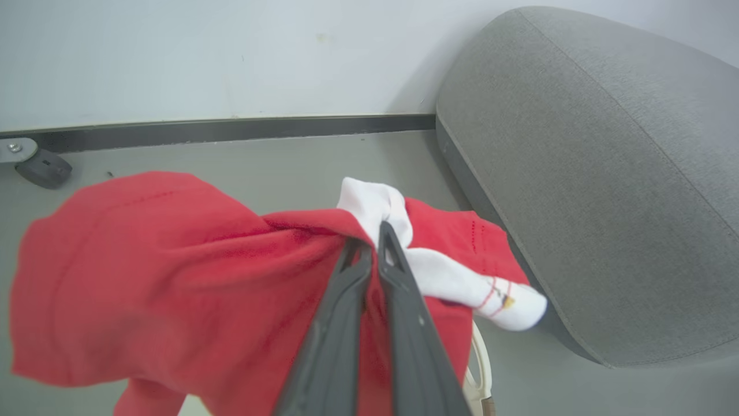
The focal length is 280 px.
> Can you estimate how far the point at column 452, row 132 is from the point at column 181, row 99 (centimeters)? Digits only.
47
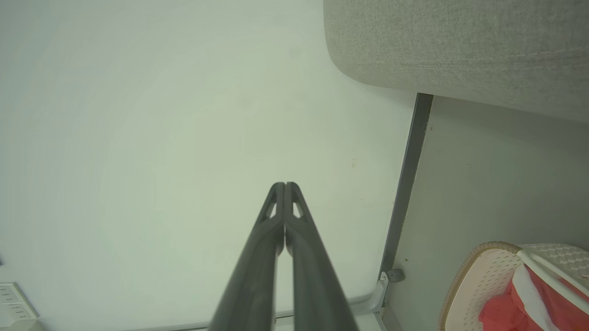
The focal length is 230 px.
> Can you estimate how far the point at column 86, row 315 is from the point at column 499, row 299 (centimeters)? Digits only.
115
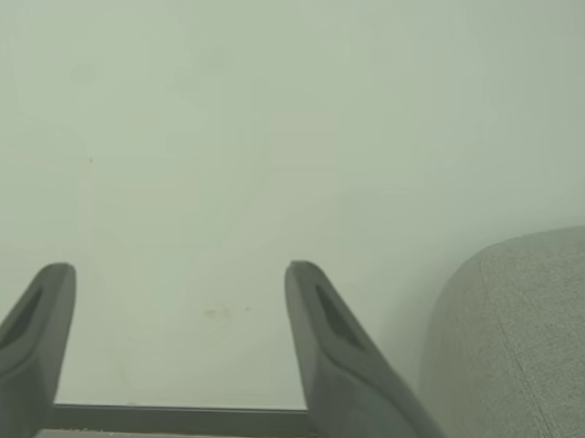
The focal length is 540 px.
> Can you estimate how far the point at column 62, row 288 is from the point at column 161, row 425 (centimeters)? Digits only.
70
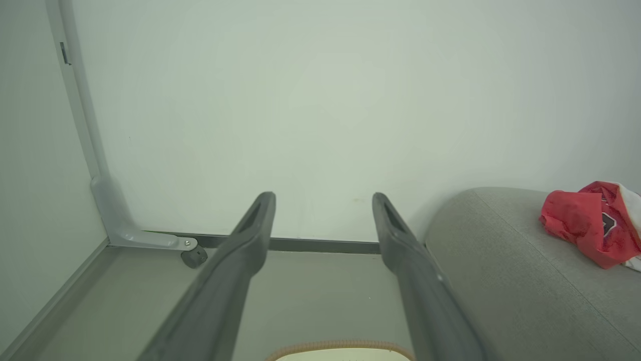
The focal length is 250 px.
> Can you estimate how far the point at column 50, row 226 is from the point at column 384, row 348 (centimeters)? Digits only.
64
